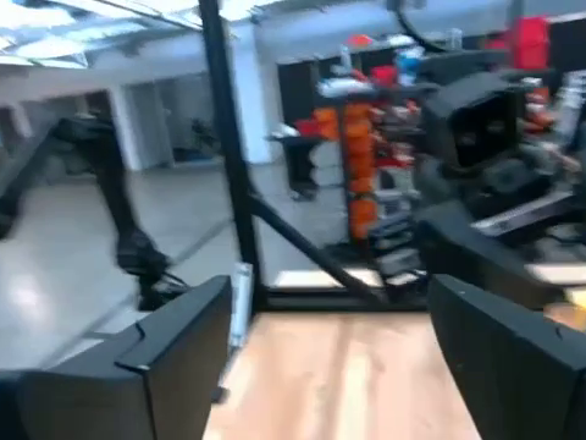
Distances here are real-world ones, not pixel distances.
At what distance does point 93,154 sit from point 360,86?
6.622ft

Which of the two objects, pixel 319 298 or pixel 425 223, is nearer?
pixel 425 223

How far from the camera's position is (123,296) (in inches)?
113.59

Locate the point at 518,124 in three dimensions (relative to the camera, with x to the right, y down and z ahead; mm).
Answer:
(138, -59, 242)

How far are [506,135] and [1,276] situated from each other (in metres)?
4.391

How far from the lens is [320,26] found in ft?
13.997

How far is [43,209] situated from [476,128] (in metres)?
6.186

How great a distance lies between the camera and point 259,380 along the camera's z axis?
0.589 meters

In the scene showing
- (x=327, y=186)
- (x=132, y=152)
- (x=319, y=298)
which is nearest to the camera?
(x=319, y=298)

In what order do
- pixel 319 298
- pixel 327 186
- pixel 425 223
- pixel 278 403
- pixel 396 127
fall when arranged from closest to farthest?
1. pixel 425 223
2. pixel 278 403
3. pixel 319 298
4. pixel 396 127
5. pixel 327 186

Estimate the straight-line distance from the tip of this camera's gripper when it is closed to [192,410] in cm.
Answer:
4.8

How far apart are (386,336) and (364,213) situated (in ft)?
6.822

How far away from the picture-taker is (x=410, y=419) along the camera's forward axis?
484 mm

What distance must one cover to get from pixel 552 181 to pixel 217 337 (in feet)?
0.762

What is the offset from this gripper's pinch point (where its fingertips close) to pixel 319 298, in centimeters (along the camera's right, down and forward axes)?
(4.1, 13.4, 66.1)

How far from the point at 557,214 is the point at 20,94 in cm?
599.6

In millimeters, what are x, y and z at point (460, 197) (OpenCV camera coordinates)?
(108, -14, 254)

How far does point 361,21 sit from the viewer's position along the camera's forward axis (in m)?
4.174

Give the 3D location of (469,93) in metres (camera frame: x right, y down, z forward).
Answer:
(0.109, -0.078, 0.243)

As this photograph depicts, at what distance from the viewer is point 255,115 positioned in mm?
4662

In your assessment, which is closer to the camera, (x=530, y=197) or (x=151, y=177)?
(x=530, y=197)

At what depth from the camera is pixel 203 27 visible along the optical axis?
0.639 meters

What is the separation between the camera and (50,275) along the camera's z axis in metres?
3.469

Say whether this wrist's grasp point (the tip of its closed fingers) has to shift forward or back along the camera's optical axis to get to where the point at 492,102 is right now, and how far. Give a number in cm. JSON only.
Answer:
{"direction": "forward", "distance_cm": 12.6}

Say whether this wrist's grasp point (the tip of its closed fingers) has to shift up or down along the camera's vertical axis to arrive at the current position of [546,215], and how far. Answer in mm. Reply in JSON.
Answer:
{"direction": "up", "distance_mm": 21}

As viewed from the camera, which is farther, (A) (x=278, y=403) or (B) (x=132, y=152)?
(B) (x=132, y=152)

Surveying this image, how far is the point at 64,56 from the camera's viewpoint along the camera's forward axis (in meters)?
4.793
